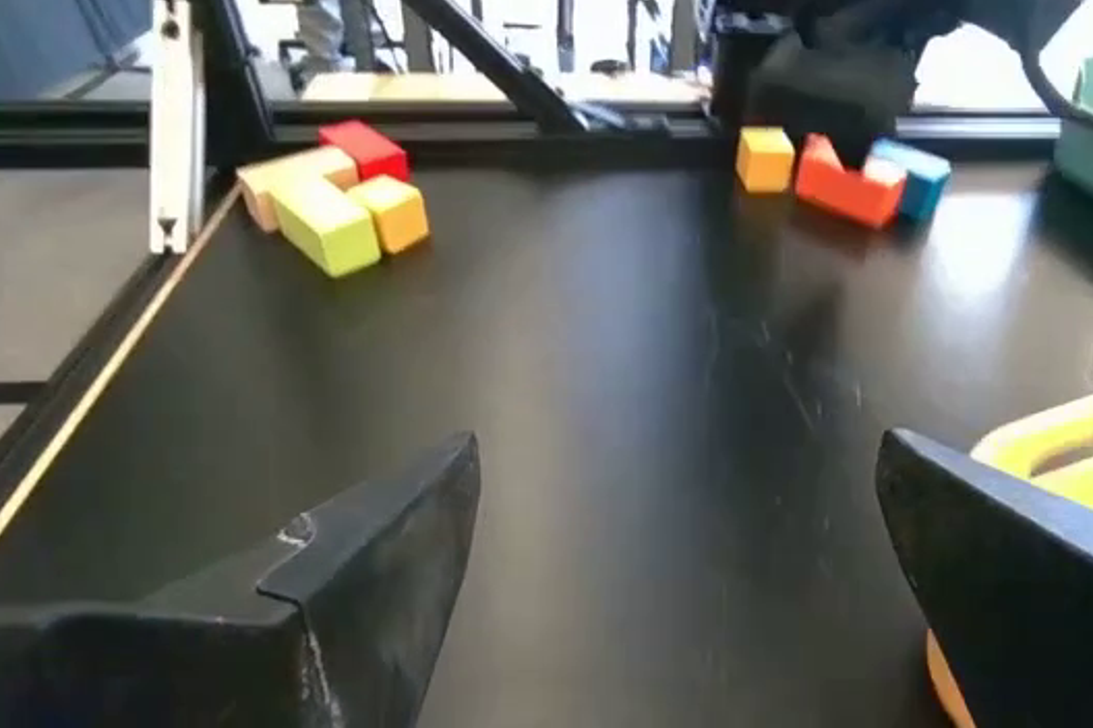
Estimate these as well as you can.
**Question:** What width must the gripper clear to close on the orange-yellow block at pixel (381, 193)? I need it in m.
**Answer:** That'd be about 0.030 m.

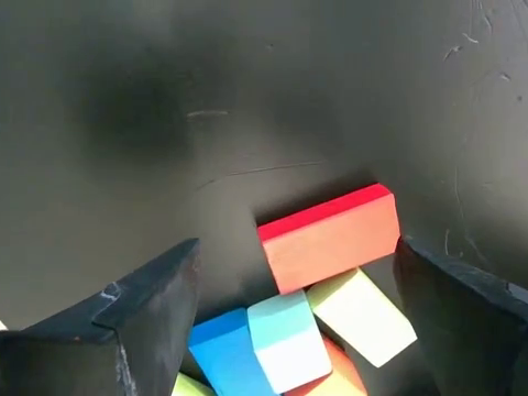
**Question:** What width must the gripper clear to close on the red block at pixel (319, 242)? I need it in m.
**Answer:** That'd be about 0.032 m.

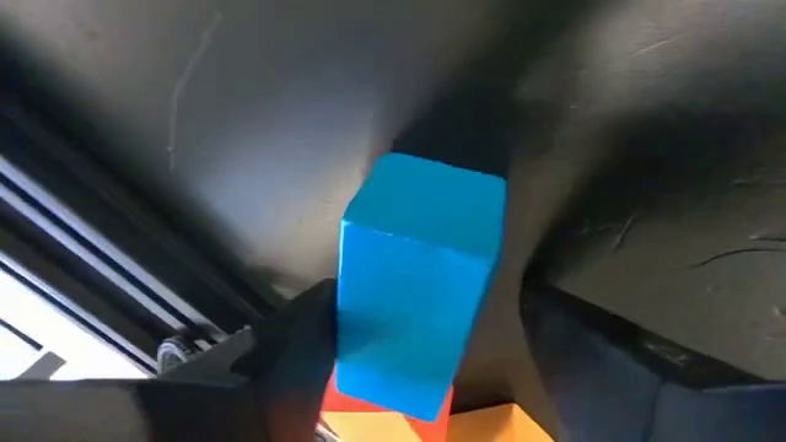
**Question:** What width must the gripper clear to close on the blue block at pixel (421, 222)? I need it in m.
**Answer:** That'd be about 0.027 m.

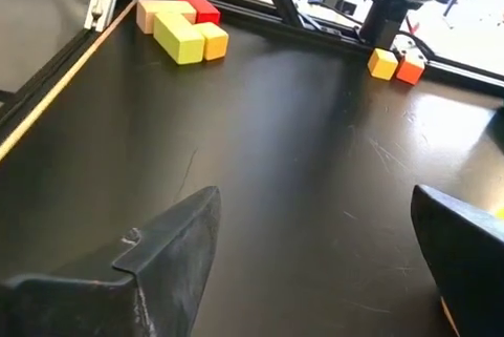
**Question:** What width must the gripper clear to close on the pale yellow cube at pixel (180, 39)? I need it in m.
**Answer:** That'd be about 0.040 m.

